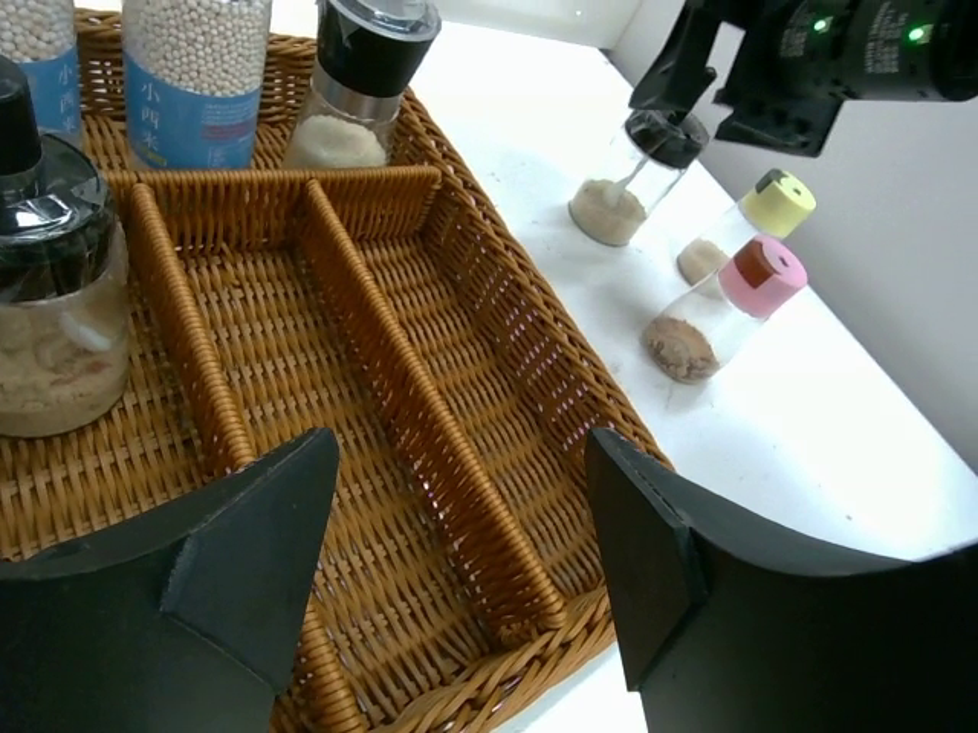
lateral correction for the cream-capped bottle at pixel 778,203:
24 centimetres to the right.
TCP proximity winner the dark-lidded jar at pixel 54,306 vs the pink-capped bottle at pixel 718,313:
The dark-lidded jar.
